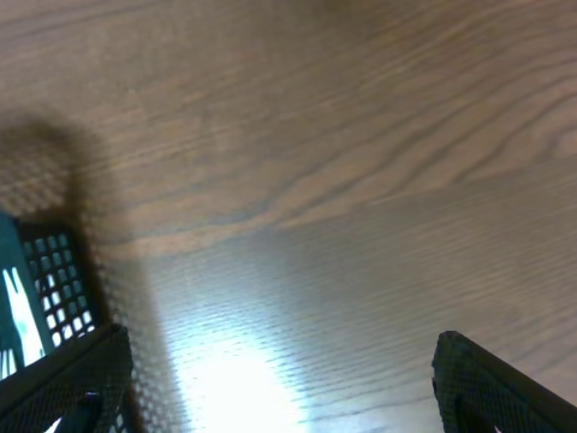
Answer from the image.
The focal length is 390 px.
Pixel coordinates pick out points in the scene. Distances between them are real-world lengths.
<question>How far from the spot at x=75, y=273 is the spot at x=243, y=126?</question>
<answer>0.171 m.</answer>
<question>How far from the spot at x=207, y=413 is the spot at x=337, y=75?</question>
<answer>0.294 m.</answer>
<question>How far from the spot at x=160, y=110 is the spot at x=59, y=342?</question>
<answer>0.180 m.</answer>
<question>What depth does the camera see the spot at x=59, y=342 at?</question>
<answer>0.247 m.</answer>
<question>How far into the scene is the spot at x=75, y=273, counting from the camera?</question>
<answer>0.293 m.</answer>
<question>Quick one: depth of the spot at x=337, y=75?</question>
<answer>0.300 m.</answer>
